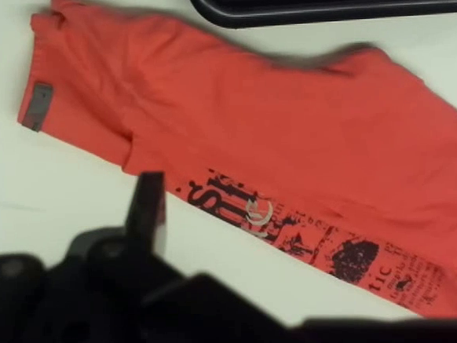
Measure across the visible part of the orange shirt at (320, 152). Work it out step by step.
Actual size ~ 17.0 cm
Opposite edges: (275, 246), (372, 48)
Apparent size = sqrt((372 - 275)**2 + (246 - 48)**2) = 220 px
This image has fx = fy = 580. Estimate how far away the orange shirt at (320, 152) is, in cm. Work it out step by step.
Distance = focal length * actual size / apparent size = 580 * 17.0 / 220 = 44.8 cm
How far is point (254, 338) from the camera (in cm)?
8.4
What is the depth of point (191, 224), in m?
0.471
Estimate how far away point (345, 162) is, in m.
0.444
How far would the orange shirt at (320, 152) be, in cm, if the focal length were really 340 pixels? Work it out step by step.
Distance = focal length * actual size / apparent size = 340 * 17.0 / 220 = 26.3 cm
